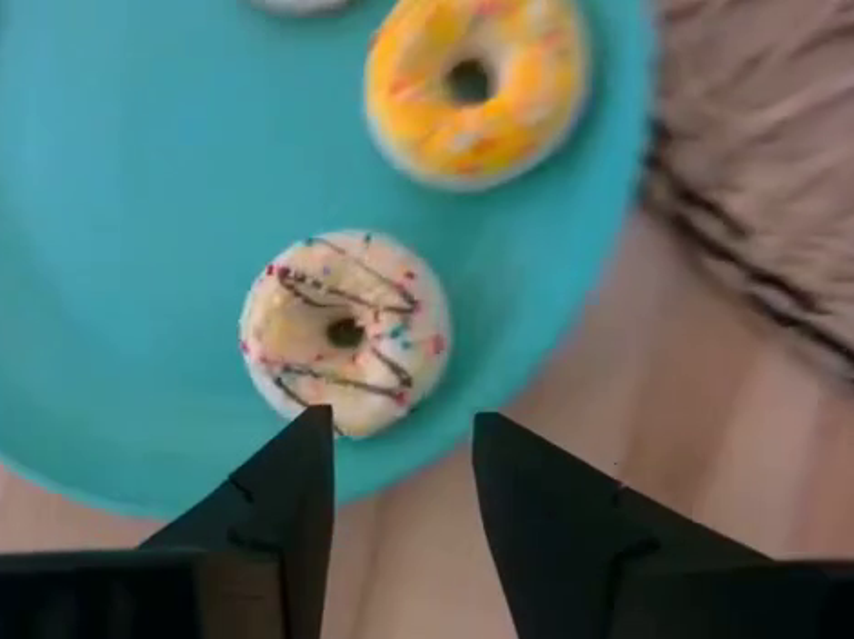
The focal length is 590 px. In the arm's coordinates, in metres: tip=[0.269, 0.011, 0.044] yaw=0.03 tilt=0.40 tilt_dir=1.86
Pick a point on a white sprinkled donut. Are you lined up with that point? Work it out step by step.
White sprinkled donut: at (344, 334)
Going straight down, the gripper lands at: (414, 416)
Offset right in the picture ~ -0.015 m
Offset up in the picture ~ 0.019 m
Picture right, in the arm's axes = (cos(yaw), sin(yaw)) = (cos(0.03), sin(0.03)) = (1.000, 0.030)
Picture up, in the arm's axes = (-sin(yaw), cos(yaw)) = (-0.030, 1.000)
Move = offset right * picture right + offset up * picture up = -0.015 * (1.000, 0.030) + 0.019 * (-0.030, 1.000) = (-0.016, 0.019) m
Target = tip + move = (0.269, 0.011) + (-0.016, 0.019) = (0.253, 0.030) m
Length of the move = sqrt((-0.016)**2 + 0.019**2) = 0.025 m
Lined up (within 0.02 m)? 0.025 >= 0.02, so no
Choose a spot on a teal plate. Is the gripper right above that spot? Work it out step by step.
Teal plate: at (44, 236)
Going straight down, the gripper lands at: (414, 416)
Offset right in the picture ~ -0.100 m
Offset up in the picture ~ 0.047 m
Picture right, in the arm's axes = (cos(yaw), sin(yaw)) = (cos(0.03), sin(0.03)) = (1.000, 0.030)
Picture up, in the arm's axes = (-sin(yaw), cos(yaw)) = (-0.030, 1.000)
Move = offset right * picture right + offset up * picture up = -0.100 * (1.000, 0.030) + 0.047 * (-0.030, 1.000) = (-0.101, 0.044) m
Target = tip + move = (0.269, 0.011) + (-0.101, 0.044) = (0.168, 0.055) m
Length of the move = sqrt((-0.101)**2 + 0.044**2) = 0.110 m
Lined up (within 0.02 m)? 0.110 >= 0.02, so no
